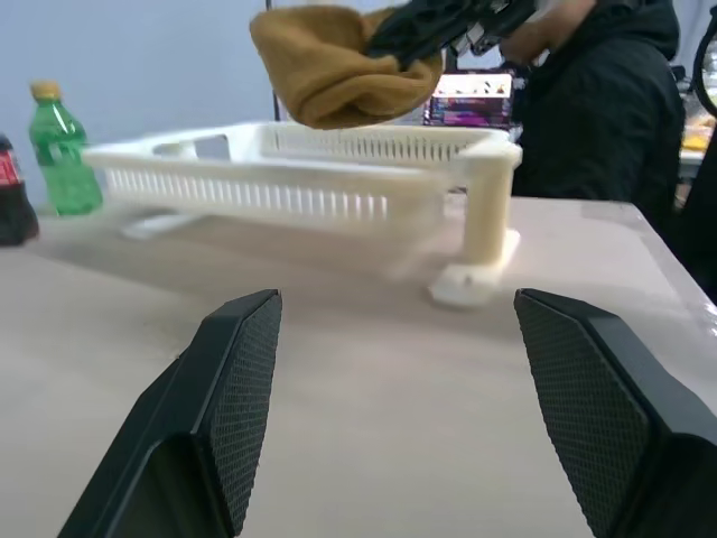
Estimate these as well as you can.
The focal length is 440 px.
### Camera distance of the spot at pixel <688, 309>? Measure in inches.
~12.0in

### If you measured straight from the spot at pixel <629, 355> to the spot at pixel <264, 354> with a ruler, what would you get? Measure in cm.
~6.4cm

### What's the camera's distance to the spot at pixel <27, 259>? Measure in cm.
~43.6cm

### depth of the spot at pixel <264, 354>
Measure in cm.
~8.9cm

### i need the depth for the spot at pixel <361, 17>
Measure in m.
~0.219m

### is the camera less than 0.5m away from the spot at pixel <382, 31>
yes

